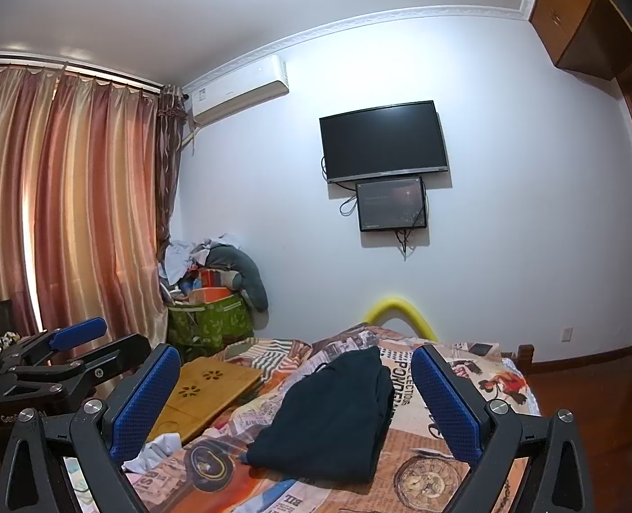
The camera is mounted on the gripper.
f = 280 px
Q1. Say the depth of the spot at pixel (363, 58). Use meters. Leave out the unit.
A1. 1.47

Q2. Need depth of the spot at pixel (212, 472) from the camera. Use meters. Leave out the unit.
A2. 0.39

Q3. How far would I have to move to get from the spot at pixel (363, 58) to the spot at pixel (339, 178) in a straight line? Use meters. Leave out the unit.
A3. 0.88

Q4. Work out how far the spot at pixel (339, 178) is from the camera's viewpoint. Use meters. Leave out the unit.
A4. 1.58

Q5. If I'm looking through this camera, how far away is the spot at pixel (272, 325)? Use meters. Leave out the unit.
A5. 1.93

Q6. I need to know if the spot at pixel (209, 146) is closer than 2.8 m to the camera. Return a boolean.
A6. True

